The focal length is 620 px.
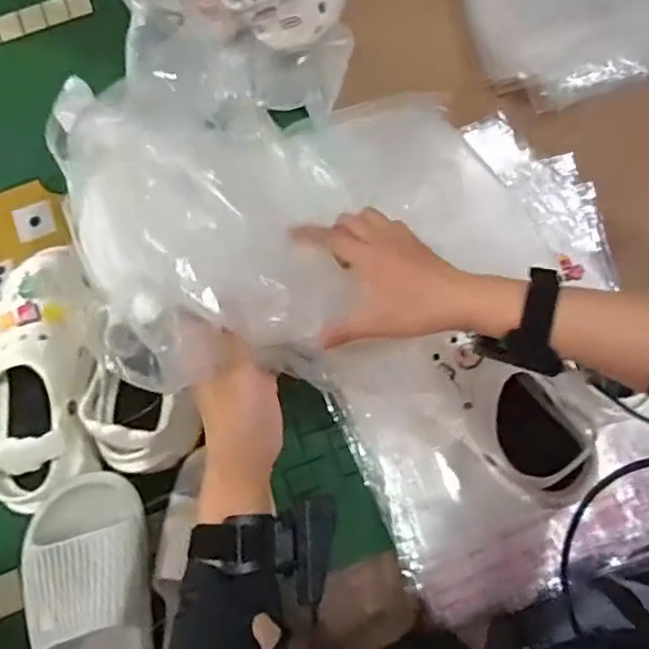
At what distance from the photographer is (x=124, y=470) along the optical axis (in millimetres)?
642

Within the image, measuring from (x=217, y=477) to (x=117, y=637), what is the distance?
0.874 ft

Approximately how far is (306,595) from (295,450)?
0.794 feet

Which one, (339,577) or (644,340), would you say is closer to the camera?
(644,340)

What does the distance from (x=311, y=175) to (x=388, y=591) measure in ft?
1.42

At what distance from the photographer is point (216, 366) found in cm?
44.5

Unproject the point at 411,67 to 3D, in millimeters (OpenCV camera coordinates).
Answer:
(150, -439, 1027)

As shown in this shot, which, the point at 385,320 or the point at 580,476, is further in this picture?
the point at 580,476

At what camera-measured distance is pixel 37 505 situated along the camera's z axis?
0.64 meters

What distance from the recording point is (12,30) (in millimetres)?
814

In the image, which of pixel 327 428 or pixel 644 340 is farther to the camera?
pixel 327 428

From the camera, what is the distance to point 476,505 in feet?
2.01

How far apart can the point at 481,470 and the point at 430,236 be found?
0.24 m

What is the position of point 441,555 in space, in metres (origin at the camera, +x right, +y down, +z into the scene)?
(0.116, 0.223, 0.609)

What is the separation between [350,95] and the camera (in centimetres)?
107.9

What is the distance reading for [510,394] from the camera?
71.0 cm

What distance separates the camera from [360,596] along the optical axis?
66.4 centimetres

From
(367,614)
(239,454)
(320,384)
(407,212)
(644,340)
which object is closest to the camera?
(644,340)

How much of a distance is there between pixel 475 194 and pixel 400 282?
8.46 inches

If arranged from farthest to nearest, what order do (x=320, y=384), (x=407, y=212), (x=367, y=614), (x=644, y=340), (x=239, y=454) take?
(x=367, y=614) → (x=407, y=212) → (x=320, y=384) → (x=239, y=454) → (x=644, y=340)

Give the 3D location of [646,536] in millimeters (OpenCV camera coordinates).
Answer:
(333, 219, 622)

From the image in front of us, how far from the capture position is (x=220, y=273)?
449 millimetres

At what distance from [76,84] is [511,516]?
0.57 meters
